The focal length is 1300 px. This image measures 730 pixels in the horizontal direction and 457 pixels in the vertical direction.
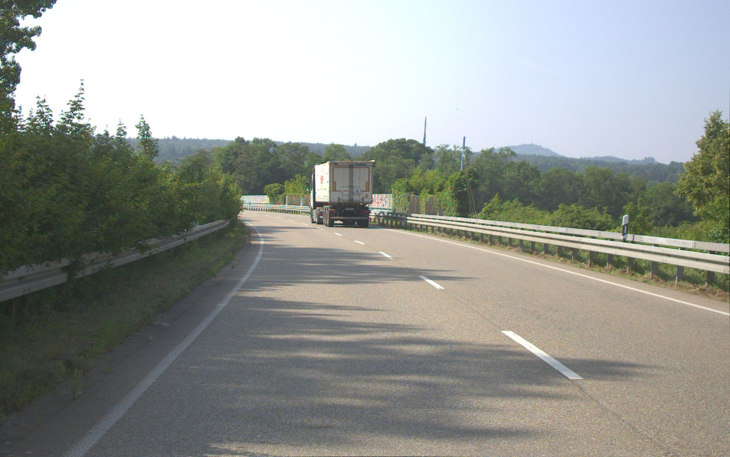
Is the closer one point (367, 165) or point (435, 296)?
point (435, 296)

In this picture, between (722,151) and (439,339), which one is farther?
(722,151)

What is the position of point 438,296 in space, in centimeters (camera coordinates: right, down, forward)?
(124, 118, 2131)

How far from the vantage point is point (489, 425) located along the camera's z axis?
29.6 feet

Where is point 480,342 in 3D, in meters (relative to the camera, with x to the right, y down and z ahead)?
(1.30, 1.30, 14.35)

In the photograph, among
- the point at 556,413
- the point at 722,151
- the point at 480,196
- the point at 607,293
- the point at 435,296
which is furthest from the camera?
the point at 480,196

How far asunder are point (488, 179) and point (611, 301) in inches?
2253

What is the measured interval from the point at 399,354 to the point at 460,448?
508 cm

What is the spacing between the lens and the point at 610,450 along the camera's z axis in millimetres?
8149

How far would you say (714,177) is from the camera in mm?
58758

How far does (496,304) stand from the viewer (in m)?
19.7

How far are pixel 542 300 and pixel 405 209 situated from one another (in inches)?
2311

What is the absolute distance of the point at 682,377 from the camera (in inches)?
460

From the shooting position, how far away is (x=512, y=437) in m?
8.60

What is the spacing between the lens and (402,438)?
8526 millimetres

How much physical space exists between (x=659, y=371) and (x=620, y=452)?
426 centimetres

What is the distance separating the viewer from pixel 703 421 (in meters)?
9.21

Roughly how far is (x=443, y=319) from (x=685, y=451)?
29.7 ft

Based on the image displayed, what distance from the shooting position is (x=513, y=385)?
11033 mm

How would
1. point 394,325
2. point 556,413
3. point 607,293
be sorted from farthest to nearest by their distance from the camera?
point 607,293 → point 394,325 → point 556,413

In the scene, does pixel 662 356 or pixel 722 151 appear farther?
pixel 722 151

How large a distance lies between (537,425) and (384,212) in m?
64.8

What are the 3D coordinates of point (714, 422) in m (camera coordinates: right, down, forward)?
(2.48, 1.39, 9.18)
